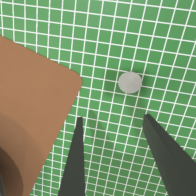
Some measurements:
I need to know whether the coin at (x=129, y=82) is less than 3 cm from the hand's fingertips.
no
